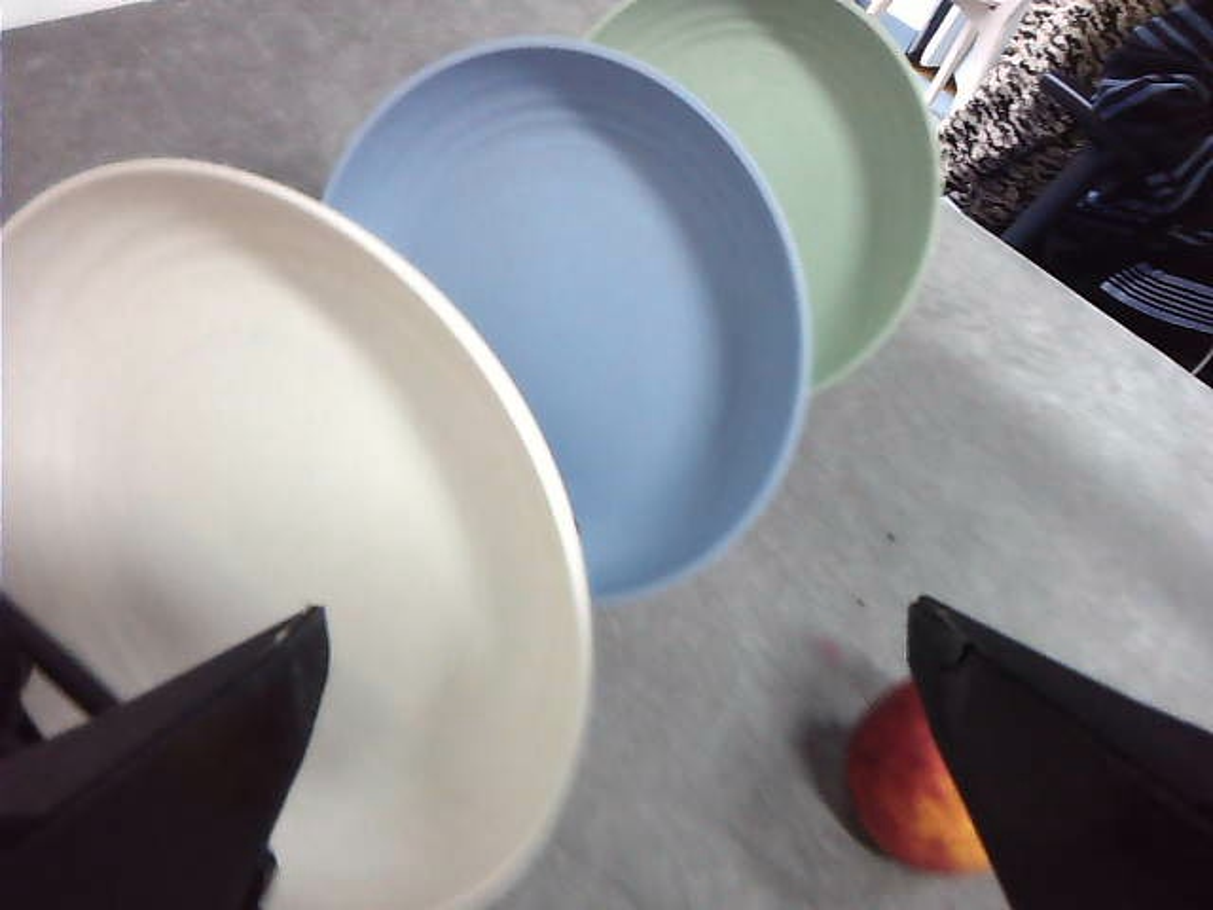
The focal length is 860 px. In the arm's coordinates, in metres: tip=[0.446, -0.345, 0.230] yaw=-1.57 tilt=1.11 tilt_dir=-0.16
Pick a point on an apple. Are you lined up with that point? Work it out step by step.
Apple: at (903, 787)
Spot straight below the gripper: (480, 865)
Offset right in the picture ≈ 0.162 m
Offset up in the picture ≈ 0.055 m
Picture right, in the arm's axes = (cos(yaw), sin(yaw)) = (cos(-1.57), sin(-1.57)) = (0.001, -1.000)
Picture up, in the arm's axes = (-sin(yaw), cos(yaw)) = (1.000, 0.001)
Move = offset right × picture right + offset up × picture up = 0.162 × (0.001, -1.000) + 0.055 × (1.000, 0.001) = (0.055, -0.162) m
New position = tip + move = (0.446, -0.345) + (0.055, -0.162) = (0.501, -0.507) m
Distance to move = √(0.055² + (-0.162)²) = 0.171 m
Lined up (within 0.02 m)? 0.171 ≥ 0.02, so no
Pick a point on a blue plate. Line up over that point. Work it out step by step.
Blue plate: at (588, 213)
Spot straight below the gripper: (480, 865)
Offset right in the picture ≈ 0.008 m
Offset up in the picture ≈ 0.211 m
Picture right, in the arm's axes = (cos(yaw), sin(yaw)) = (cos(-1.57), sin(-1.57)) = (0.001, -1.000)
Picture up, in the arm's axes = (-sin(yaw), cos(yaw)) = (1.000, 0.001)
Move = offset right × picture right + offset up × picture up = 0.008 × (0.001, -1.000) + 0.211 × (1.000, 0.001) = (0.211, -0.008) m
New position = tip + move = (0.446, -0.345) + (0.211, -0.008) = (0.657, -0.353) m
Distance to move = √(0.211² + (-0.008)²) = 0.211 m
Lined up already (within 0.02 m)? 0.211 ≥ 0.02, so no
